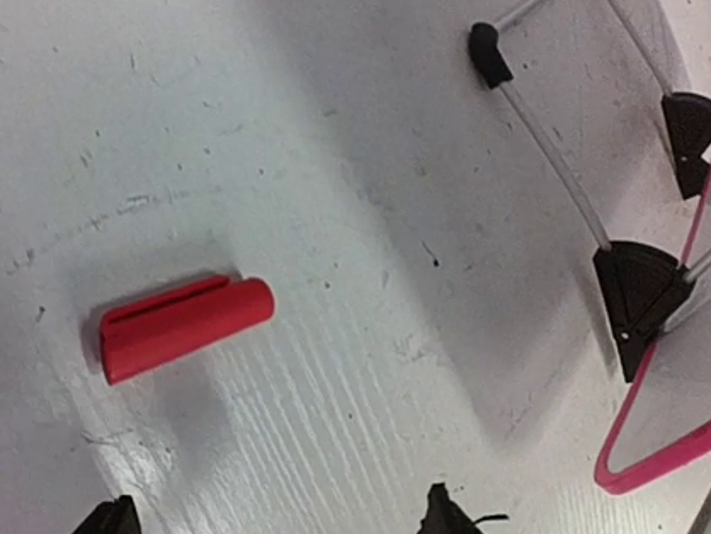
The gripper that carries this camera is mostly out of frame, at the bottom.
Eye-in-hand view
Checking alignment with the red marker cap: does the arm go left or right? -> Left.
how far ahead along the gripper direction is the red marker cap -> 3.9 centimeters.
